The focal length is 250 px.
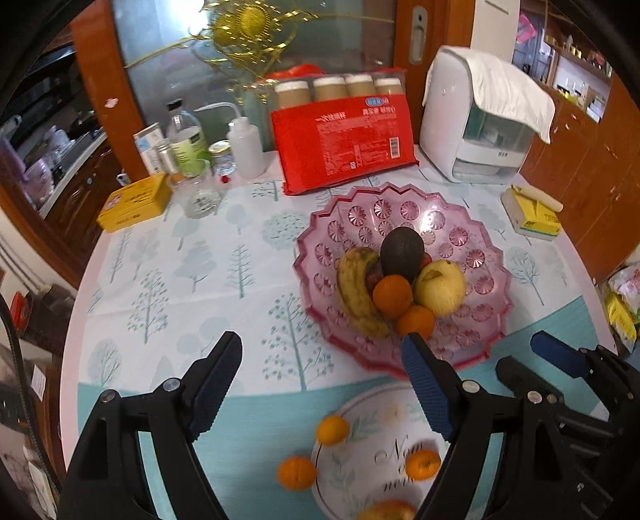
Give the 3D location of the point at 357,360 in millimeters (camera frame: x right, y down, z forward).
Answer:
(36, 81, 213)

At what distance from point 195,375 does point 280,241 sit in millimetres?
320

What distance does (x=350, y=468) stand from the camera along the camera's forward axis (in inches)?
8.11

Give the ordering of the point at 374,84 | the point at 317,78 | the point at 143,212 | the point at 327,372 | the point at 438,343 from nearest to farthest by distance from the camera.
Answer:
the point at 438,343
the point at 327,372
the point at 317,78
the point at 374,84
the point at 143,212

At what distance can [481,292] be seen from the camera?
0.896ft

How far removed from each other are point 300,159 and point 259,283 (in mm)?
213

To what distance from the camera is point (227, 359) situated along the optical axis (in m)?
0.09

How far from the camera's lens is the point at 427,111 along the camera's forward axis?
0.42 metres

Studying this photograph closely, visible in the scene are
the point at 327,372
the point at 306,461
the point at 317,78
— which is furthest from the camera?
the point at 317,78

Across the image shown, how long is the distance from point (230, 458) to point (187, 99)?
0.67 m

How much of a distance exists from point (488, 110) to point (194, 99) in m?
0.60

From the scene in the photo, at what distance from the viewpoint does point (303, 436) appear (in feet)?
0.75

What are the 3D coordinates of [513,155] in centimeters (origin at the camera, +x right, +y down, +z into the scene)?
(43.0, -25.5, 37.0)

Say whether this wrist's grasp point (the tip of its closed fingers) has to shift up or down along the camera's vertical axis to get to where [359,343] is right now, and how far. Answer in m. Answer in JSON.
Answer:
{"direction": "down", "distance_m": 0.035}

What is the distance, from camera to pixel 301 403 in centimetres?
25.1

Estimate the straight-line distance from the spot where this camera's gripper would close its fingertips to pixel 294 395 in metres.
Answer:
0.17

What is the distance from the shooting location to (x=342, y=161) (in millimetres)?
399

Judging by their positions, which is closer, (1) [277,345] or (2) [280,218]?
(1) [277,345]

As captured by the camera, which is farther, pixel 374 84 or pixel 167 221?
pixel 167 221

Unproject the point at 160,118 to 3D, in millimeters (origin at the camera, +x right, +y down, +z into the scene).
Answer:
(-381, -368, 416)

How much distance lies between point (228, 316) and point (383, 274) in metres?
0.21

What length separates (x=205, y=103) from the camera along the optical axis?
427 mm

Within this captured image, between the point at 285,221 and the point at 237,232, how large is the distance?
0.08 m

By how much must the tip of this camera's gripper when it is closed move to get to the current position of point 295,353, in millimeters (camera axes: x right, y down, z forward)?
(-27, 64, 154)

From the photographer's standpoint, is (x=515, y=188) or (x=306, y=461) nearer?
(x=306, y=461)

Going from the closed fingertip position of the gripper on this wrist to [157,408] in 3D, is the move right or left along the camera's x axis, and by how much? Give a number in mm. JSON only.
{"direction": "left", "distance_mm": 47}

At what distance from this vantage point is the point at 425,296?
268 millimetres
